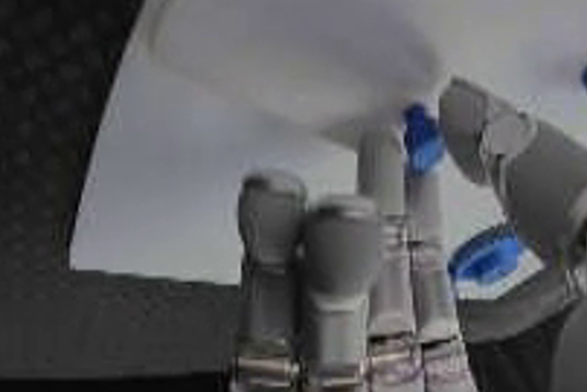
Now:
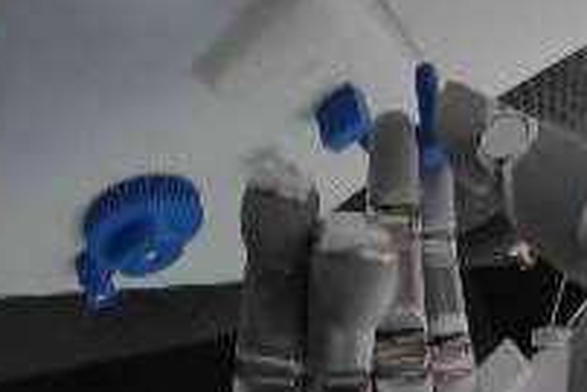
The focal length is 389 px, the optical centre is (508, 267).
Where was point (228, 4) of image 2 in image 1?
out of view
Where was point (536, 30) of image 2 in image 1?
out of view
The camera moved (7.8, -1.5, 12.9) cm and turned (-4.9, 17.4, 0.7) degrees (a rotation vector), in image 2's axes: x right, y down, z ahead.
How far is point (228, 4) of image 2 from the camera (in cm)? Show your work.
In image 1: out of view, so can't triangulate
Depth by eye ≈ 9.4 cm
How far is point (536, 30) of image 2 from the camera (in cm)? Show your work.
In image 1: out of view, so can't triangulate
Depth by eye ≈ 21.0 cm
